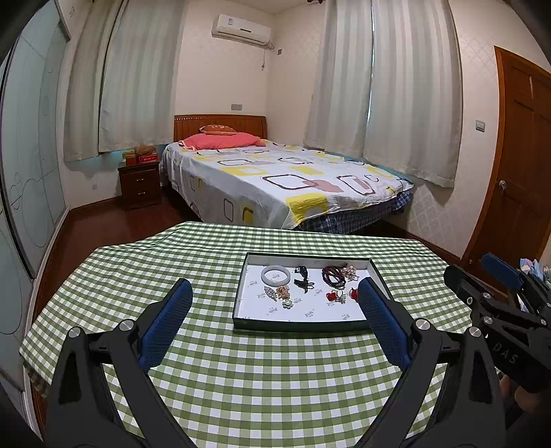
* **camera depth of the shallow dark-rimmed tray at pixel (x=303, y=326) (mm):** 342
* **camera depth of the bed at pixel (x=282, y=179) (mm):** 1020
* **camera depth of the spot at pixel (x=260, y=83) (mm):** 2652
* **camera depth of the green checked table at pixel (x=241, y=379) (mm):** 258
* **camera depth of the nightstand at pixel (x=140, y=184) (mm):** 1855
* **camera depth of the spot at pixel (x=240, y=321) (mm):** 338
* **the spot at pixel (x=105, y=125) observed depth (mm):** 1504
